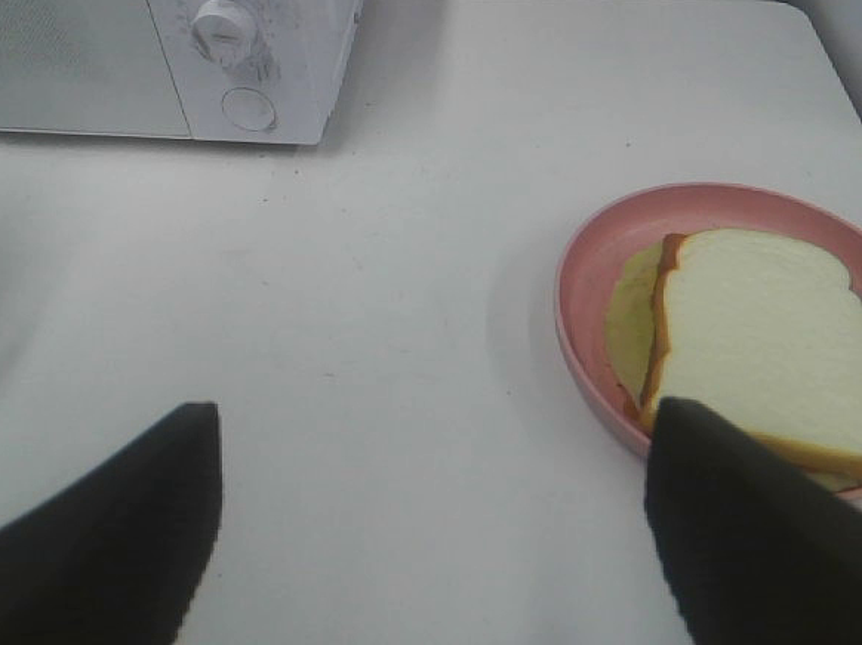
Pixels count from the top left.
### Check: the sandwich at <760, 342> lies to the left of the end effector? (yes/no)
No.

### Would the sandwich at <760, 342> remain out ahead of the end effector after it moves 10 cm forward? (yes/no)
Yes.

